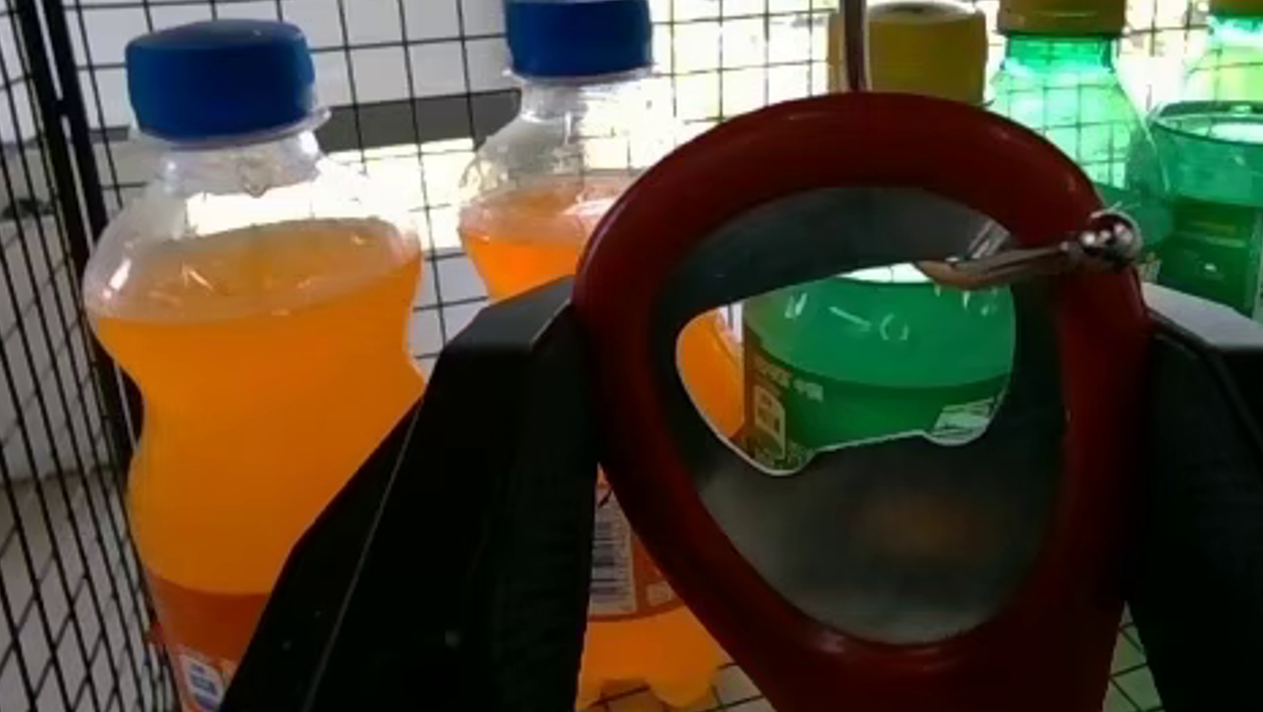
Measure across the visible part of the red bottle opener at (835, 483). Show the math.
True span ≈ 4.1 cm
Opposite edges: (603, 464), (1128, 509)
Span in pixels = √((1128 − 603)² + (509 − 464)²) = 527 px
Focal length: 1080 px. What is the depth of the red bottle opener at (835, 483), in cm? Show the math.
Depth = focal length × true span ÷ span in pixels = 1080 × 4.1 ÷ 527 = 8.4 cm
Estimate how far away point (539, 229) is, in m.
0.21
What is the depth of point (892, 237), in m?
0.09
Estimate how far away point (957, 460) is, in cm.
9.5
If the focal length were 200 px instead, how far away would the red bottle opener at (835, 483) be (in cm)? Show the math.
Depth = focal length × true span ÷ span in pixels = 200 × 4.1 ÷ 527 = 1.6 cm
